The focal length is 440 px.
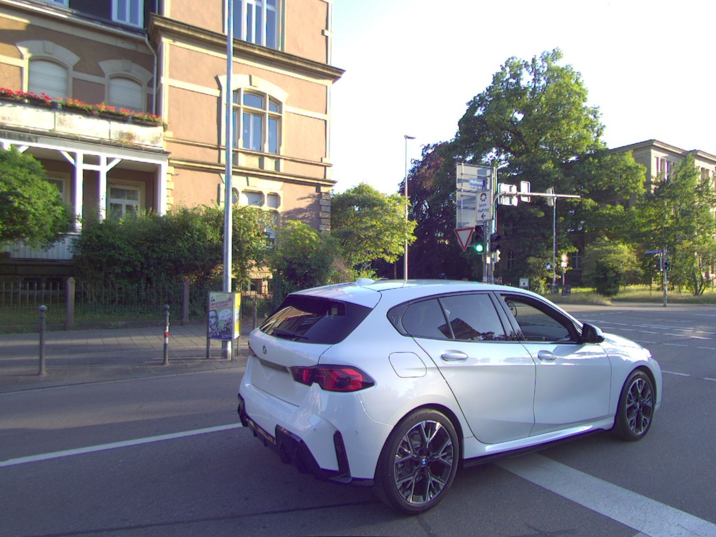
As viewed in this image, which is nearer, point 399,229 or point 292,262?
point 292,262

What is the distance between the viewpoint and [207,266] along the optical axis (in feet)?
52.4

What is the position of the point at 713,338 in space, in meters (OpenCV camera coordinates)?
(9.13, 1.72, 11.52)

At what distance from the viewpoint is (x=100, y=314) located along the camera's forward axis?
1224cm

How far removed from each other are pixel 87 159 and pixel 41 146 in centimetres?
172

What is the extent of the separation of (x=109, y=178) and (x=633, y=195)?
143ft

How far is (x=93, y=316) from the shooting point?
12049 millimetres

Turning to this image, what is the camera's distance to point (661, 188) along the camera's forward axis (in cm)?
4048

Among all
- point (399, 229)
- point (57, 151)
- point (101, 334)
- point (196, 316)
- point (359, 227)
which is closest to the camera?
point (101, 334)

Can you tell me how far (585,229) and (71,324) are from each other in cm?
5662

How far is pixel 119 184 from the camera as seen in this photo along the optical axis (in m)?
17.4

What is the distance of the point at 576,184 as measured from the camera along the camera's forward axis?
47.8 m

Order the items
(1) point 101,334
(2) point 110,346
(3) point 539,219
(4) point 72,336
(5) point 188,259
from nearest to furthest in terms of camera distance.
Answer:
1. (2) point 110,346
2. (4) point 72,336
3. (1) point 101,334
4. (5) point 188,259
5. (3) point 539,219

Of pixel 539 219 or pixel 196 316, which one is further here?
pixel 539 219

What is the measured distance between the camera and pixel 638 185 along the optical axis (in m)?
44.6

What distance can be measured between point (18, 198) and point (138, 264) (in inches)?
183

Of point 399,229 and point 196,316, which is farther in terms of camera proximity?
point 399,229

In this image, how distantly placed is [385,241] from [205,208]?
11.8 meters

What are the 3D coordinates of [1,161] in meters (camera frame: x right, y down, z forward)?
(-9.18, -2.65, 11.16)

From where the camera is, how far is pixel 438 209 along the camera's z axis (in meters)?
62.6

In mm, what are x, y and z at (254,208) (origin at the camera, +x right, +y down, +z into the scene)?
(-3663, -2056, 15567)

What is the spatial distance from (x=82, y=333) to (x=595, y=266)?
37.0 metres

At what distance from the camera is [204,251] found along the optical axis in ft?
45.6
